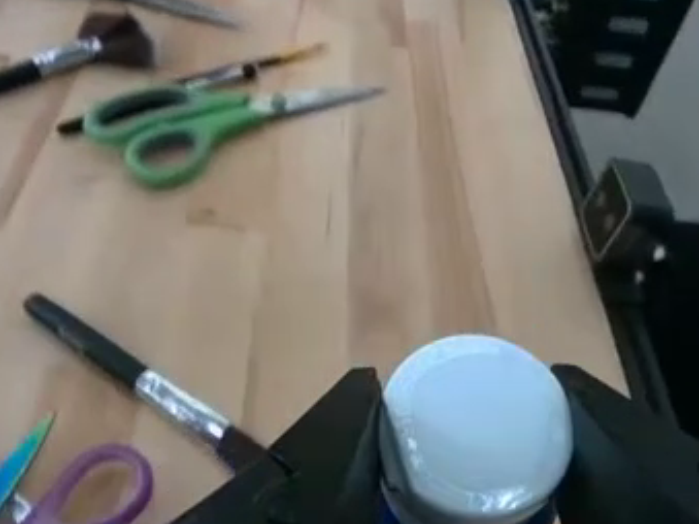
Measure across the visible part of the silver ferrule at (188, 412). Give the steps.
True span ≈ 4.4 cm
Edge pixels: (138, 380), (222, 434)
Span in the image = √((222 − 138)² + (434 − 380)²) = 100 px
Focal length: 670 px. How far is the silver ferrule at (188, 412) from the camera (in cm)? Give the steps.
Distance = focal length × true span / span in the image = 670 × 4.4 / 100 = 29.5 cm
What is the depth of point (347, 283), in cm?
34.7
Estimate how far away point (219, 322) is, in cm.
31.9
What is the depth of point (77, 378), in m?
0.289
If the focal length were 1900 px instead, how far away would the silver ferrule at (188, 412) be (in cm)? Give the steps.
Distance = focal length × true span / span in the image = 1900 × 4.4 / 100 = 83.6 cm
